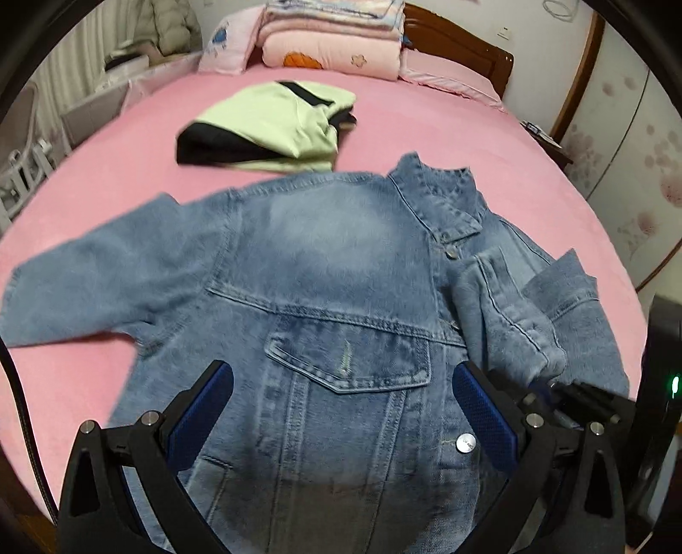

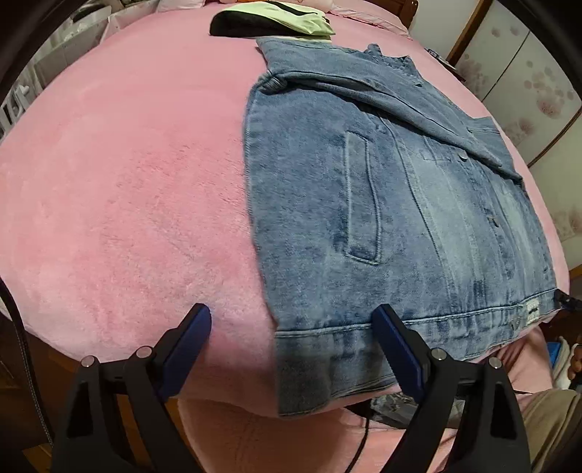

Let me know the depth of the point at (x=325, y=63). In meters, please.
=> 0.233 m
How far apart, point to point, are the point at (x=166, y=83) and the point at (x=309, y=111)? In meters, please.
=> 0.178 m
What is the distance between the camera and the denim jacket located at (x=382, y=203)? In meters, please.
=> 0.149 m
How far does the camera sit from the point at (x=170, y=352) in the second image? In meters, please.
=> 0.067 m
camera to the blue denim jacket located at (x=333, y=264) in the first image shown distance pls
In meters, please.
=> 0.251 m
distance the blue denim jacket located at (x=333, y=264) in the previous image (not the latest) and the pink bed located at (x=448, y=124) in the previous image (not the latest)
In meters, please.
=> 0.678 m
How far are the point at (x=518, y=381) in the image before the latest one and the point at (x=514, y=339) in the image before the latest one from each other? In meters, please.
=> 0.042 m
